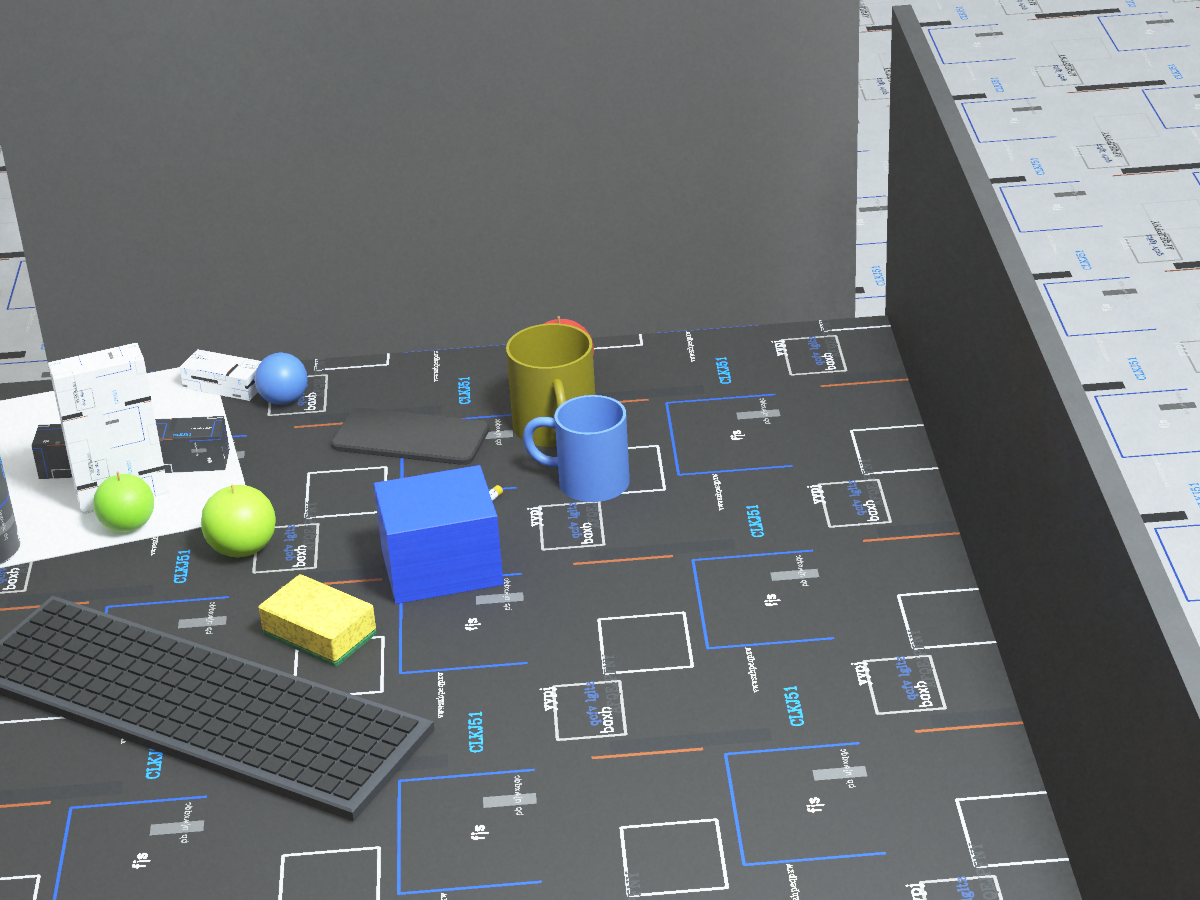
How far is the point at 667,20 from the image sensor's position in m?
2.763

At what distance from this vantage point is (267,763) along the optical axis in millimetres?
2010

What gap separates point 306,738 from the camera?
2.035m

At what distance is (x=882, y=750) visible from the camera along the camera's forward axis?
79.14 inches

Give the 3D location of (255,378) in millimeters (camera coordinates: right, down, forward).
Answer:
(-372, -77, 2503)

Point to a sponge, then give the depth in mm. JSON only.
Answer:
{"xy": [317, 620], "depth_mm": 2144}

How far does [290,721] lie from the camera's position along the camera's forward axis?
205.5cm

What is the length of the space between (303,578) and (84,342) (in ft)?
2.899

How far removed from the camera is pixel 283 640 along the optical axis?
2.171 metres

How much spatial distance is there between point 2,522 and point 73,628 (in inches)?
6.44

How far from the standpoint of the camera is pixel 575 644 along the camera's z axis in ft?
7.062

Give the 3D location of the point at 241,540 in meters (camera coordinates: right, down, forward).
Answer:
(-0.349, 0.088, 2.255)

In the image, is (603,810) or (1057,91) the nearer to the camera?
(603,810)

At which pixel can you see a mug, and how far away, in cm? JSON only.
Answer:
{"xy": [587, 447], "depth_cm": 230.4}

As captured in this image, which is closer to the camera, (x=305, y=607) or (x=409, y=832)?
(x=409, y=832)

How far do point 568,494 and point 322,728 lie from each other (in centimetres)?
42.3

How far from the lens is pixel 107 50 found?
2737mm

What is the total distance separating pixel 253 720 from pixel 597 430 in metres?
0.511

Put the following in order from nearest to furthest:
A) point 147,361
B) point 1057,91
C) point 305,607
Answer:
point 305,607 < point 147,361 < point 1057,91
